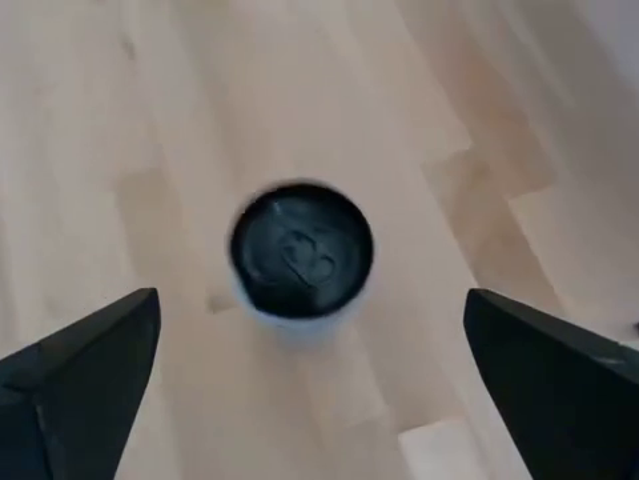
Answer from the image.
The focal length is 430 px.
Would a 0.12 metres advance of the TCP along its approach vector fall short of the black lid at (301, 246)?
No.
